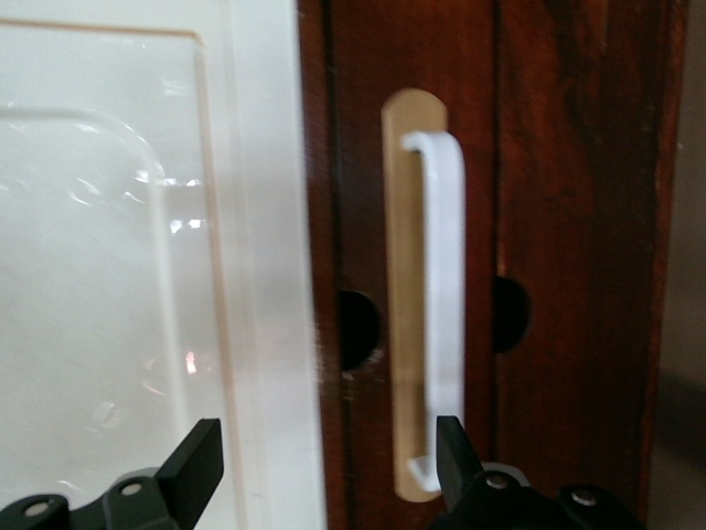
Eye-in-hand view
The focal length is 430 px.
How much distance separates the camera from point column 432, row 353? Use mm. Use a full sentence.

Point column 432, row 353 lies at roughly 183mm from the camera.

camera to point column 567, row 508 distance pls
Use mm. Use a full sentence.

Point column 567, row 508 has a depth from the camera of 95mm.

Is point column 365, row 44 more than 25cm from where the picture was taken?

Nope

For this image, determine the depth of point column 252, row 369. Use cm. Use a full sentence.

The estimated depth of point column 252, row 369 from the camera is 20.1cm.

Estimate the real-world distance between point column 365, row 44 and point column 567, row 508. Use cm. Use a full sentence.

The real-world distance between point column 365, row 44 and point column 567, row 508 is approximately 18.1cm.

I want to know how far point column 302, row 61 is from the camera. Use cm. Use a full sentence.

Point column 302, row 61 sits 18.1cm from the camera.

